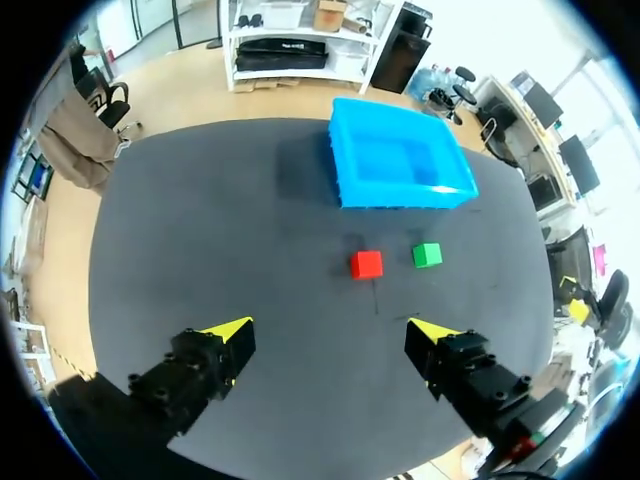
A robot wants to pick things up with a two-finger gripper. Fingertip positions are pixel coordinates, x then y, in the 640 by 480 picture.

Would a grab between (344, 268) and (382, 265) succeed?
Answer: Yes

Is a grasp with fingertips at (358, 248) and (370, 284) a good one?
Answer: Yes

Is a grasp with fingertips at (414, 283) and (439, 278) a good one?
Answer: No

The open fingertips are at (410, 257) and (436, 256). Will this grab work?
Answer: Yes

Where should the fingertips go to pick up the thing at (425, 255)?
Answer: [[411, 237], [434, 276]]

